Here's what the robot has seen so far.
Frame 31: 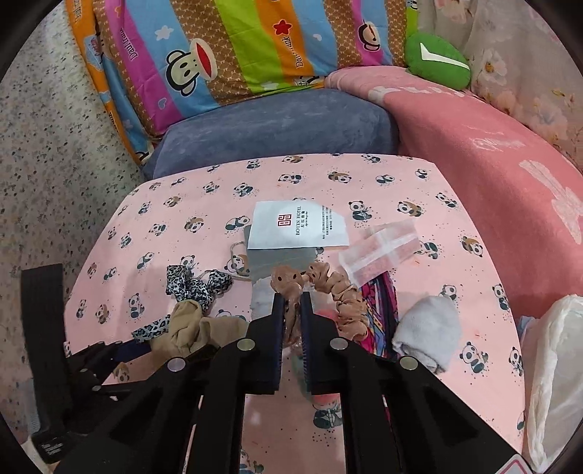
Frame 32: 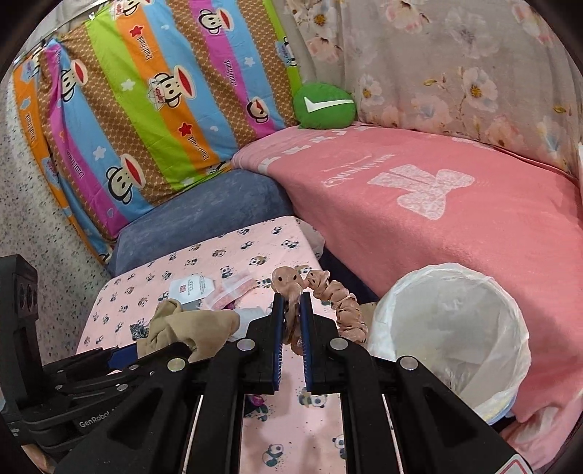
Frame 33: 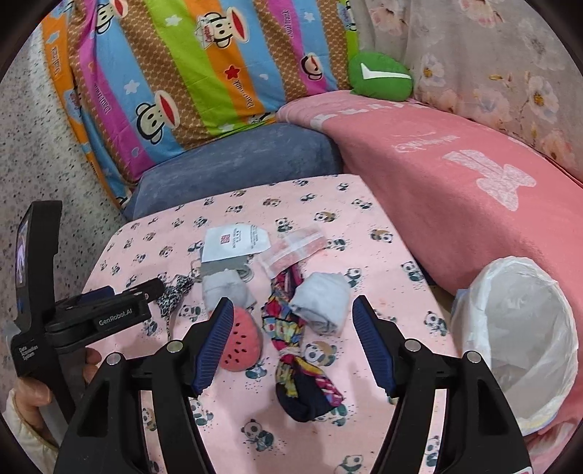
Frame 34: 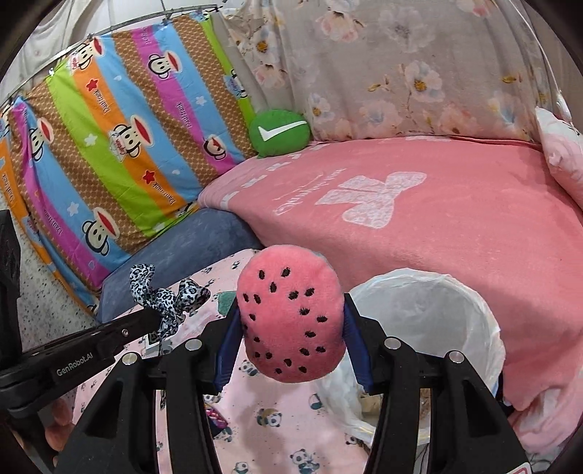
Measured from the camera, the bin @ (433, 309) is 32.1 cm away.
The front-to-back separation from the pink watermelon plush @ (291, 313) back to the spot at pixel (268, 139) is 108.8 cm.
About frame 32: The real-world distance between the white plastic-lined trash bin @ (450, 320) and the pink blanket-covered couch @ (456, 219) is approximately 19.7 cm.
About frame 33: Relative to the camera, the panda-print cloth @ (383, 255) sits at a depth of 30.2 cm.
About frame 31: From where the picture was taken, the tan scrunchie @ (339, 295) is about 13.8 cm away.
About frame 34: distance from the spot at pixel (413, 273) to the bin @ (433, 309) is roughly 8.5 cm
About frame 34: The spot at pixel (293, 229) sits 55.6 cm from the camera.
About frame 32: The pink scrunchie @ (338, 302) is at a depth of 13.2 cm.
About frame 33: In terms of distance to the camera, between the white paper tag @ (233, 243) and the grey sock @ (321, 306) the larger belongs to the white paper tag.
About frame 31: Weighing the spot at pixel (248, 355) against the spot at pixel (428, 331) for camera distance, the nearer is the spot at pixel (248, 355).
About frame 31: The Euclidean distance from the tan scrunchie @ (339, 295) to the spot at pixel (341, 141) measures 55.5 cm.
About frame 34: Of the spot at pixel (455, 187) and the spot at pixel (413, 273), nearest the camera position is the spot at pixel (413, 273).
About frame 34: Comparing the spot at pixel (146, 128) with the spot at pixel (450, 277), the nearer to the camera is the spot at pixel (450, 277).
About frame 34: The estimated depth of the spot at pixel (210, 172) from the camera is 112.3 cm.
